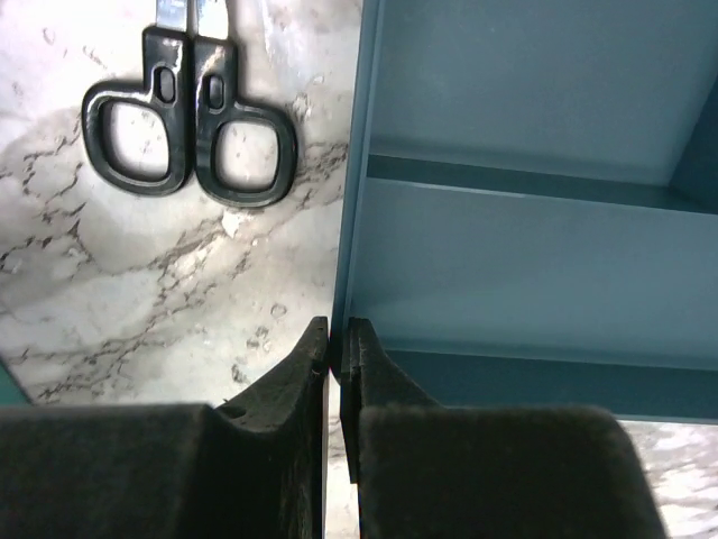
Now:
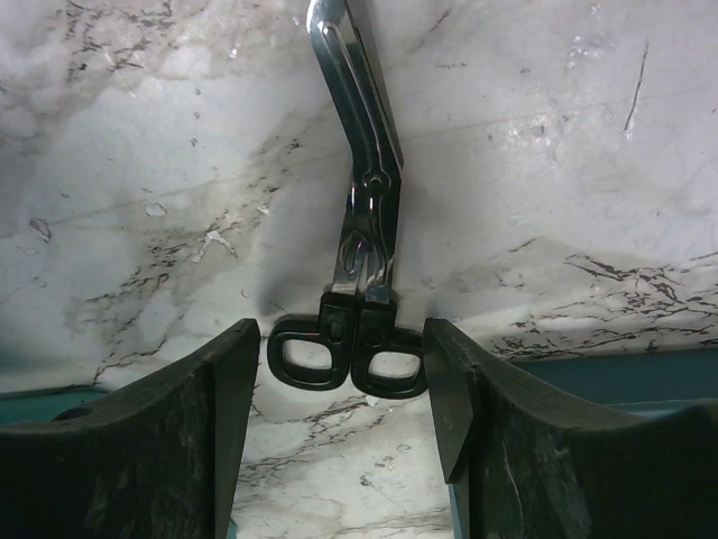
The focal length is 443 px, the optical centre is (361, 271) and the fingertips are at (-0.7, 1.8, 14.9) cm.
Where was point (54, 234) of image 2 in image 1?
out of view
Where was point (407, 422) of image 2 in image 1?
[279, 264]
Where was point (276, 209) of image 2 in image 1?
out of view
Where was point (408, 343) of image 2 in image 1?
[261, 106]
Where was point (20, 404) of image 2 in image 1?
out of view
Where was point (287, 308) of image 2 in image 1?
[107, 62]
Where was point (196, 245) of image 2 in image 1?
out of view
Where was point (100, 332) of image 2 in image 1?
out of view
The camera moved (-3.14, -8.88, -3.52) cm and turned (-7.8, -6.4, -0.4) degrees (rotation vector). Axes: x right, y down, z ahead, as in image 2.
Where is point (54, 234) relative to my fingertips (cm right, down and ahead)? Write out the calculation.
Same point in image 1: out of view, so can't triangulate
Depth ≈ 14.3 cm
Right of the camera = (x - centre x) · depth / focal length = (54 - 361) · 14.3 / 443 = -9.9 cm
Down from the camera = (y - centre y) · depth / focal length = (234 - 271) · 14.3 / 443 = -1.2 cm
From the fingertips = (right, down, depth) - fingertips = (-9.9, -1.2, 14.3) - (-0.7, 1.8, 14.9) = (-9.2, -3.0, -0.6) cm
Between the fingers? no
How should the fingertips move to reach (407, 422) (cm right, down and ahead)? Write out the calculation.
Same point in image 1: (279, 264)
Lens distortion: small
Without the rotation = (279, 264) rotated by (7.8, 6.4, 0.4) degrees = (329, 203)
Shift in y = 203 - 422 = -219 px
Pixels from centre = 203 - 271 = -68 px
Depth = (focal length · move down - pixels from centre · move ahead) / shift = (443 · (-8.88) - (-68) · (-3.52)) / (-219) = (-3933.84 - 239.36) / (-219) = -4173.2 / (-219) = 19.1 cm
Right of the camera = (x - centre x) · depth / focal length = (407 - 361) · 19.1 / 443 = 2.0 cm
Down from the camera = (y - centre y) · depth / focal length = (422 - 271) · 19.1 / 443 = 6.5 cm
From the fingertips = (right, down, depth) - fingertips = (2.0, 6.5, 19.1) - (-0.7, 1.8, 14.9) = (2.7, 4.7, 4.2) cm
Between the fingers? no
